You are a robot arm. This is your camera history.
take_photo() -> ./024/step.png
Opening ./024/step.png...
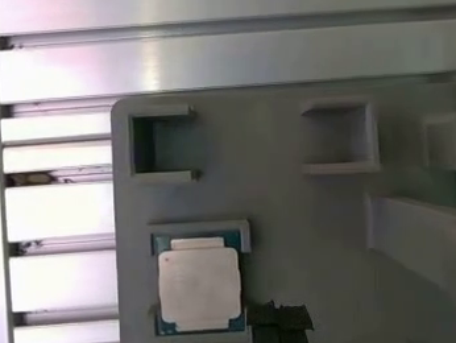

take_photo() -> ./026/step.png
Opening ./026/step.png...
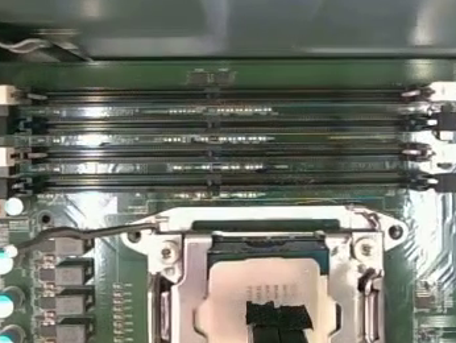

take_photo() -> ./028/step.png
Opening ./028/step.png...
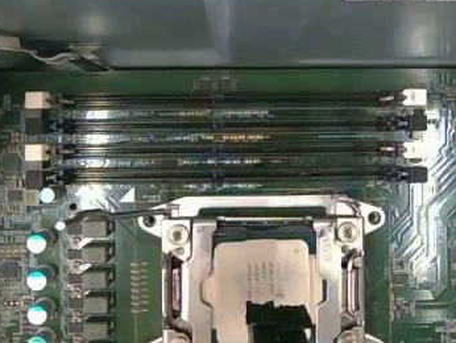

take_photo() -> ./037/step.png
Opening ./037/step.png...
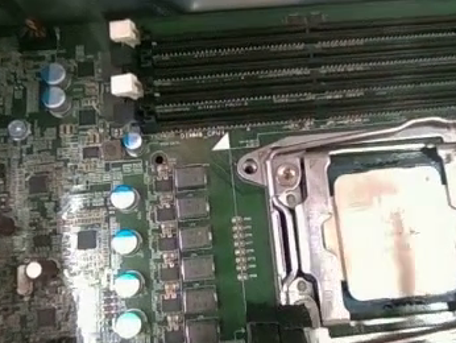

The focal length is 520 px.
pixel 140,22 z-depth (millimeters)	201
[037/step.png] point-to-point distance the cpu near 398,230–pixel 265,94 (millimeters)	68
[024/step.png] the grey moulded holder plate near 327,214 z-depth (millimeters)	298
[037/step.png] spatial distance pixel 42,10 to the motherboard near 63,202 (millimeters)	72
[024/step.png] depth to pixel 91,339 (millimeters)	310
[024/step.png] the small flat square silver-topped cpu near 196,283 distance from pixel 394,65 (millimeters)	168
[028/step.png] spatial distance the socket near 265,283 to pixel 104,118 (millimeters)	95
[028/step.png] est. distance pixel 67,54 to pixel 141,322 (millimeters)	115
